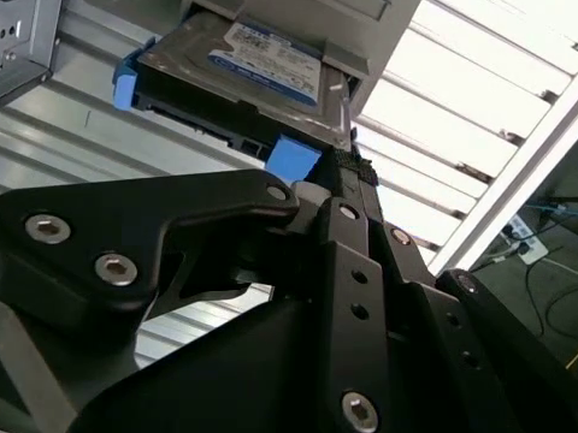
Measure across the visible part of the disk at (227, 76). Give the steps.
Physical size ≈ 11.0 cm
Edge pixels: (141, 55), (347, 107)
Apparent size = √((347 - 141)² + (107 - 55)²) = 212 px
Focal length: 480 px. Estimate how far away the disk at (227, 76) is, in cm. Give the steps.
Depth = focal length · physical size / apparent size = 480 · 11.0 / 212 = 24.9 cm
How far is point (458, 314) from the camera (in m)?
0.098
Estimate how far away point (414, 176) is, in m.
0.401
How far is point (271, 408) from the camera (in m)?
0.067
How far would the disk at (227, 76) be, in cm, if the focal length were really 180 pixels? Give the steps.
Depth = focal length · physical size / apparent size = 180 · 11.0 / 212 = 9.3 cm
